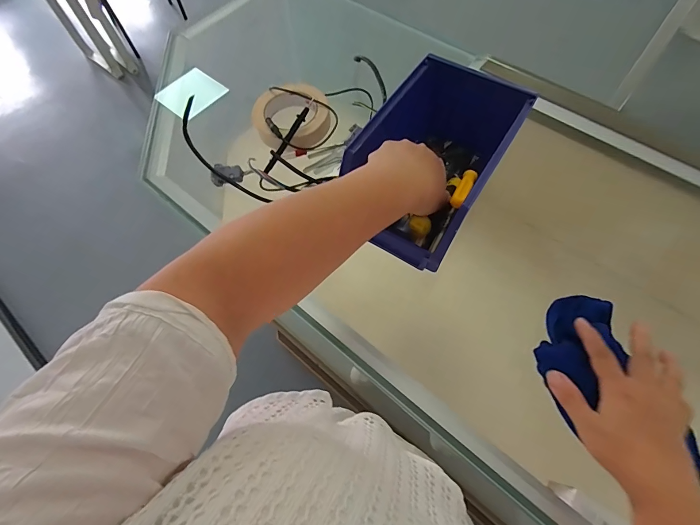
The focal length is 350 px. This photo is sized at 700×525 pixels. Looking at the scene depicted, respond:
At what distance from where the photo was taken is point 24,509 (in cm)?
13.5

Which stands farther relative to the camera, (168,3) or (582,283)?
(168,3)

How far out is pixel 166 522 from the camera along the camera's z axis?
6.68 inches

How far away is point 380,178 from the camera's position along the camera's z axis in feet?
0.94

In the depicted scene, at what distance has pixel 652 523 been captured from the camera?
10.28 inches

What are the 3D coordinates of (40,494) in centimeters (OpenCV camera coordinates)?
(-12.4, 9.3, 14.1)

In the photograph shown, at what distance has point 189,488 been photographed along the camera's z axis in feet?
0.62

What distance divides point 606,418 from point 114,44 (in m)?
2.54

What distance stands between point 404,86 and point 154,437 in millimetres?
403

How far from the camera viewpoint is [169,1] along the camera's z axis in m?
2.15

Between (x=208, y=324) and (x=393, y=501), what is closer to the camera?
(x=208, y=324)

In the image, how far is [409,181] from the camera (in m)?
0.29

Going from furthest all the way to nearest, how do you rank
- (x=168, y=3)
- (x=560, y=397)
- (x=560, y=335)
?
1. (x=168, y=3)
2. (x=560, y=335)
3. (x=560, y=397)

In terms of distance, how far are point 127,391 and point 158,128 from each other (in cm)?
50.5

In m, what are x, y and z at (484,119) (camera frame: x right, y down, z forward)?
(0.182, -0.193, 0.477)

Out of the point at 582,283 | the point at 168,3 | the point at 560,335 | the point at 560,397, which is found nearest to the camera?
the point at 560,397

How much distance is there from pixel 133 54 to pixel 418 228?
227.8 cm

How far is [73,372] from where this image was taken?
0.18m

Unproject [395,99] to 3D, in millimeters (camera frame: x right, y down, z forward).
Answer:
(52, -185, 401)

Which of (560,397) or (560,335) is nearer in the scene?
(560,397)

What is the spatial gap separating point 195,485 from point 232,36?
2.471 feet

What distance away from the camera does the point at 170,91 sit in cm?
59.0

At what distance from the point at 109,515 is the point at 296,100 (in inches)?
21.37
